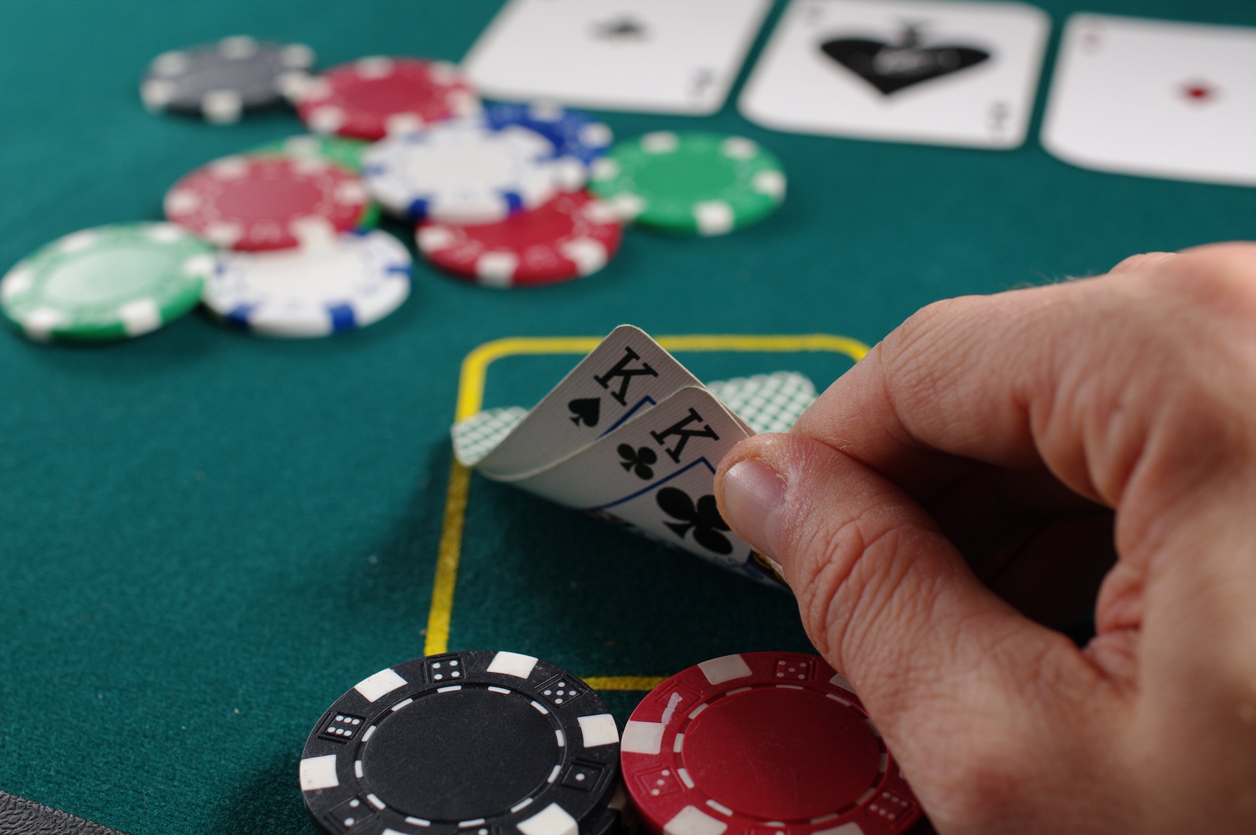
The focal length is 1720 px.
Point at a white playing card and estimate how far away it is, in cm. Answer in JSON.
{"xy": [734, 393], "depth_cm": 27.7}
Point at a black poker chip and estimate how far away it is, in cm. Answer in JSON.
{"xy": [225, 78], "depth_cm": 39.6}
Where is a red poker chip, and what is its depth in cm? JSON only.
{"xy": [529, 241], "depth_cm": 33.6}
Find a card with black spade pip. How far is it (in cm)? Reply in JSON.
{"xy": [637, 444], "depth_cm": 23.9}
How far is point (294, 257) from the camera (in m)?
0.33
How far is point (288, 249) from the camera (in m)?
0.33
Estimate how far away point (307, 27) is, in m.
0.43
